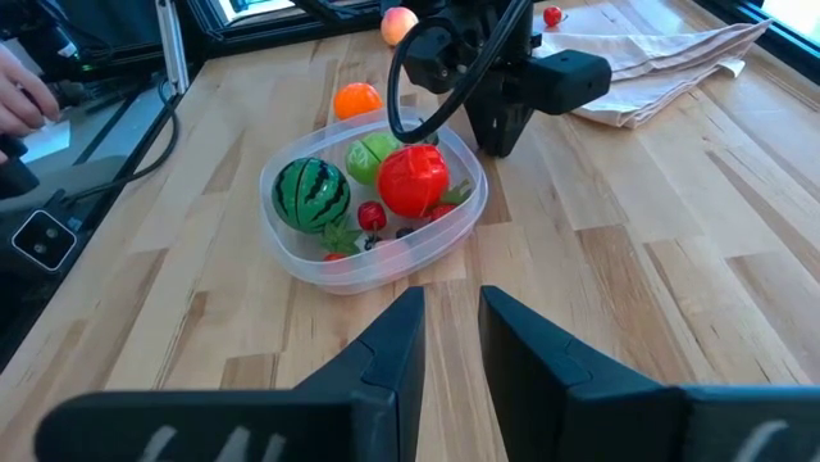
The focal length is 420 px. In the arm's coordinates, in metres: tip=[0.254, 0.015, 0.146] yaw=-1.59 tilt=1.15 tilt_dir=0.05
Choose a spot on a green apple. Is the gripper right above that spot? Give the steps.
Green apple: pixel (373, 157)
Spot straight below the gripper: below the picture
Error right in the picture ≈ -0.064 m
Error up in the picture ≈ 0.219 m
Picture right, in the arm's axes = (cos(yaw), sin(yaw)) = (cos(-1.59), sin(-1.59)) = (-0.019, -1.000)
Picture up, in the arm's axes = (-sin(yaw), cos(yaw)) = (1.000, -0.019)
Move = error right × picture right + error up × picture up = -0.064 × (-0.019, -1.000) + 0.219 × (1.000, -0.019) = (0.220, 0.060) m
Goal = tip + move = (0.254, 0.015) + (0.220, 0.060) = (0.474, 0.075) m
Length of the move = √(0.220² + 0.060²) = 0.228 m
Lined up (within 0.02 m)? 0.228 ≥ 0.02, so no
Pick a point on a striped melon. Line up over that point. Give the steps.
Striped melon: pixel (311, 190)
Spot straight below the gripper: below the picture
Error right in the picture ≈ -0.104 m
Error up in the picture ≈ 0.172 m
Picture right, in the arm's axes = (cos(yaw), sin(yaw)) = (cos(-1.59), sin(-1.59)) = (-0.019, -1.000)
Picture up, in the arm's axes = (-sin(yaw), cos(yaw)) = (1.000, -0.019)
Move = error right × picture right + error up × picture up = -0.104 × (-0.019, -1.000) + 0.172 × (1.000, -0.019) = (0.174, 0.101) m
Goal = tip + move = (0.254, 0.015) + (0.174, 0.101) = (0.428, 0.116) m
Length of the move = √(0.174² + 0.101²) = 0.201 m
Lined up before the move (within 0.02 m)? 0.201 ≥ 0.02, so no
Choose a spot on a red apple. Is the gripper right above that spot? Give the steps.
Red apple: pixel (413, 180)
Spot straight below the gripper: below the picture
Error right in the picture ≈ -0.030 m
Error up in the picture ≈ 0.177 m
Picture right, in the arm's axes = (cos(yaw), sin(yaw)) = (cos(-1.59), sin(-1.59)) = (-0.019, -1.000)
Picture up, in the arm's axes = (-sin(yaw), cos(yaw)) = (1.000, -0.019)
Move = error right × picture right + error up × picture up = -0.030 × (-0.019, -1.000) + 0.177 × (1.000, -0.019) = (0.178, 0.027) m
Goal = tip + move = (0.254, 0.015) + (0.178, 0.027) = (0.432, 0.042) m
Length of the move = √(0.178² + 0.027²) = 0.180 m
Lined up (within 0.02 m)? 0.180 ≥ 0.02, so no
